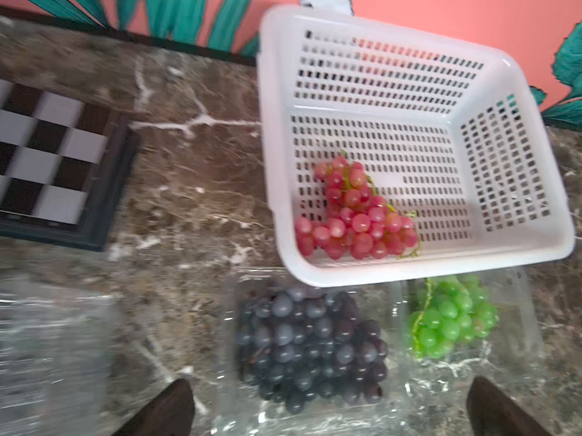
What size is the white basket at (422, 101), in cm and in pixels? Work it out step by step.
Actual span ≈ 27.0 cm
Edge pixels: (401, 27), (427, 276)
Span in the image = √((427 - 401)² + (276 - 27)²) = 250 px
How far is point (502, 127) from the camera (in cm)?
38.9
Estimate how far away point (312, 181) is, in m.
0.35
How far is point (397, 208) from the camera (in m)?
0.39
